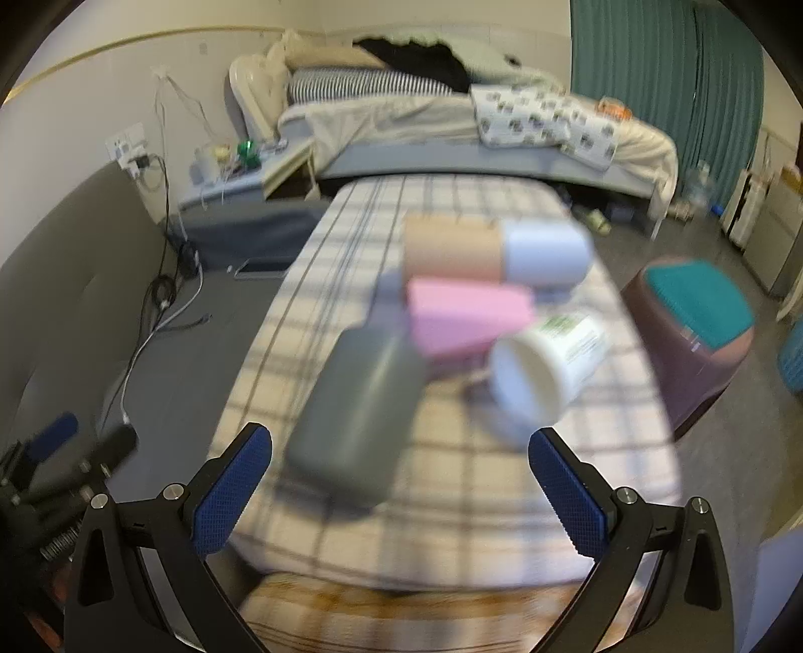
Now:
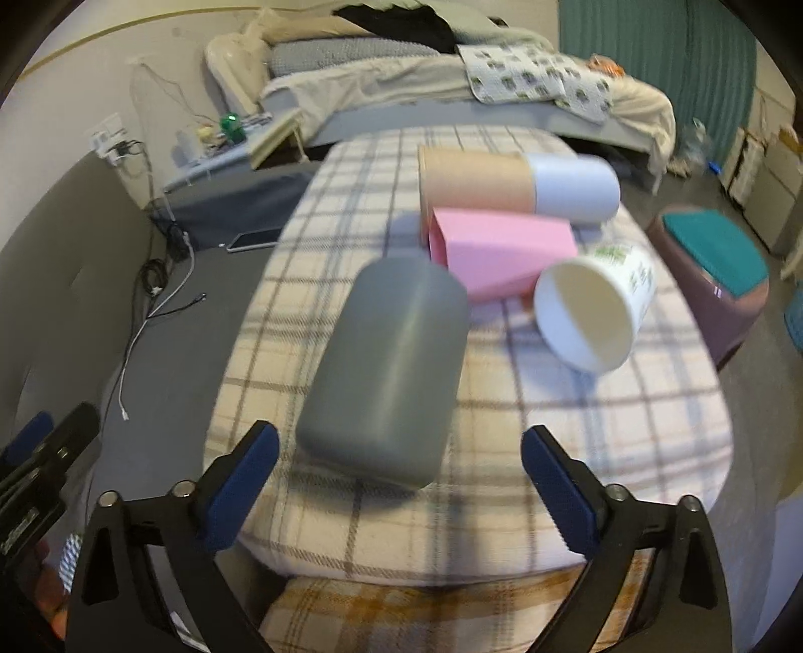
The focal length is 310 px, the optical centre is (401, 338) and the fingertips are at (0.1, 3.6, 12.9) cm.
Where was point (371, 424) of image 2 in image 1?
[341, 454]
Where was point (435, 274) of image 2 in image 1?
[400, 346]
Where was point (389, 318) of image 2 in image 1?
[359, 376]
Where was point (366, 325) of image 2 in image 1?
[341, 379]
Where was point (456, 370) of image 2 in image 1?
[409, 419]
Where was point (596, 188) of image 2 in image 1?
[565, 256]
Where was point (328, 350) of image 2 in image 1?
[314, 389]
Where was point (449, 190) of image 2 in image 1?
[427, 260]
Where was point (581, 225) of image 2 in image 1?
[554, 287]
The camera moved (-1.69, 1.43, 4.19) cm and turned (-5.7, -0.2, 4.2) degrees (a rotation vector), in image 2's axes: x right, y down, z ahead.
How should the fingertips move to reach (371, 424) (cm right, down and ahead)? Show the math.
In image 1: (341, 454)
Lens distortion: too large to triangulate
Depth by eye: about 11.3 cm
Right of the camera = (x - centre x) * depth / focal length = (371 - 401) * 11.3 / 310 = -1.1 cm
Down from the camera = (y - centre y) * depth / focal length = (424 - 338) * 11.3 / 310 = 3.1 cm
From the fingertips = (right, down, depth) - fingertips = (-1.1, 3.1, 11.3) - (0.1, 3.6, 12.9) = (-1.2, -0.5, -1.6) cm
Between the fingers? yes
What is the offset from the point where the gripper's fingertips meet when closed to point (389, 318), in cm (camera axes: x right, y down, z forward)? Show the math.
In image 1: (359, 376)
Lens distortion: small
With the camera's turn undone = (359, 376) rotated by (5.7, 0.2, -4.2) degrees = (362, 348)
Disparity in y = 348 - 318 = 30 px
Pixels from centre = 348 - 338 = 10 px
Depth = (focal length * move down - pixels from centre * move ahead) / disparity = (310 * 1.43 - 10 * 4.19) / 30 = (443.3 - 41.9) / 30 = 401.4 / 30 = 13.4 cm
Right of the camera = (x - centre x) * depth / focal length = (389 - 401) * 13.4 / 310 = -0.5 cm
Down from the camera = (y - centre y) * depth / focal length = (318 - 338) * 13.4 / 310 = -0.9 cm
From the fingertips = (right, down, depth) - fingertips = (-0.5, -0.9, 13.4) - (0.1, 3.6, 12.9) = (-0.6, -4.5, 0.5) cm
Between the fingers? no
